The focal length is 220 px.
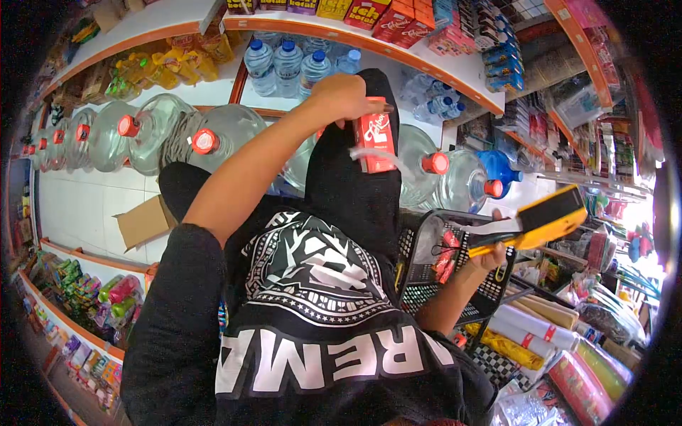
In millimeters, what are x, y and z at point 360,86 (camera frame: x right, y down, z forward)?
(29, -168, 246)

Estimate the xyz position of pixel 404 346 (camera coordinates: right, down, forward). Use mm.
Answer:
(69, 135, 191)

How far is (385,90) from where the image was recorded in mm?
382

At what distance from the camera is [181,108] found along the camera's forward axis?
0.465m

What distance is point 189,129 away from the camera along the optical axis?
47.0cm

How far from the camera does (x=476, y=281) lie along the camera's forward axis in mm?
329

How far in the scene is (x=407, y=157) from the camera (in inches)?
30.14

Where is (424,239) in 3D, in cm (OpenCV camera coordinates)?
(35.7, 9.5, 85.3)

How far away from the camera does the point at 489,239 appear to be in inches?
10.42

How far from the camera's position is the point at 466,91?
48.5 centimetres

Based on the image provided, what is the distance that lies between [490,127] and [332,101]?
46.66 inches

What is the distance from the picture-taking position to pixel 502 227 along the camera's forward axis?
9.73 inches

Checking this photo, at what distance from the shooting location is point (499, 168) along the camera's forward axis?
0.911 meters
